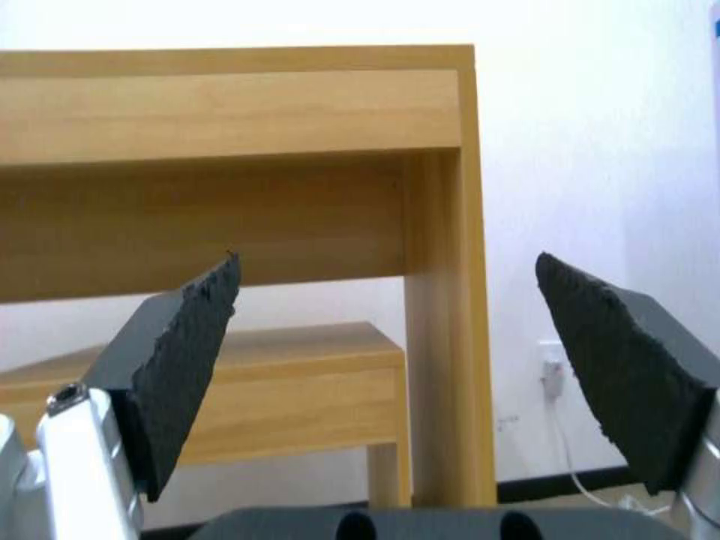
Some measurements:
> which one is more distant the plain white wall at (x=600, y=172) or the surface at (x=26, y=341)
The plain white wall at (x=600, y=172).
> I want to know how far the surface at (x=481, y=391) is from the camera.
446 mm.
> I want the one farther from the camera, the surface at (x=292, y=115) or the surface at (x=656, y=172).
The surface at (x=656, y=172).
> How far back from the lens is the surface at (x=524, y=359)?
1156 mm.
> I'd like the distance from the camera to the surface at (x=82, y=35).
1015 mm.
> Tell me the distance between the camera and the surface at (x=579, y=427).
1171 mm.
